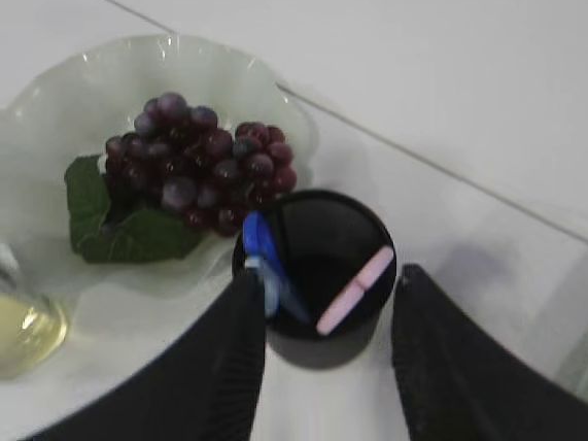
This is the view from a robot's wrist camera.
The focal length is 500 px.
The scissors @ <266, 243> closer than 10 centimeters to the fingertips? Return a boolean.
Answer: false
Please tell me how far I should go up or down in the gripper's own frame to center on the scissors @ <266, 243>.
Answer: down 6.2 centimeters
